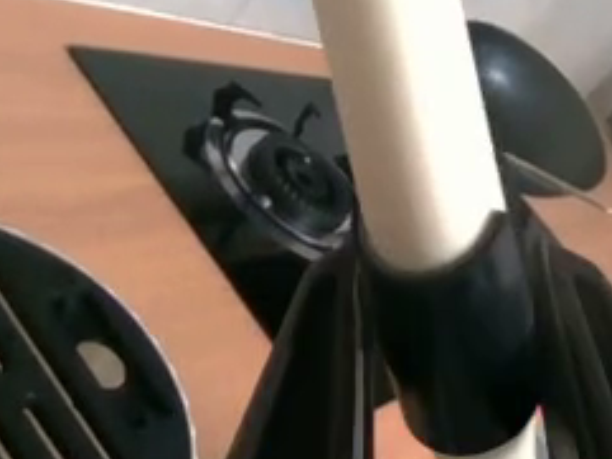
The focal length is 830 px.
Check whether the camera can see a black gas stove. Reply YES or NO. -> YES
